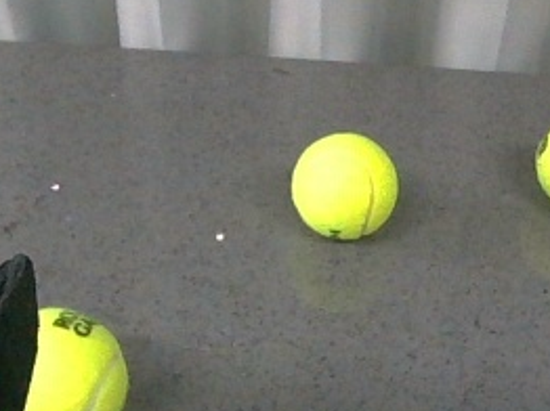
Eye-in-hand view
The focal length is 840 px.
The z-distance from the camera to the spot at (376,336) is 47.9 cm.
The z-distance from the camera to the spot at (246,210) is 56.4 cm.
The z-distance from the camera to the spot at (276,210) is 56.6 cm.
The z-distance from the camera to the spot at (162,101) is 67.6 cm.
The z-distance from the camera to the spot at (443,284) is 51.4 cm.
The z-distance from the camera to the spot at (133,105) is 66.7 cm.
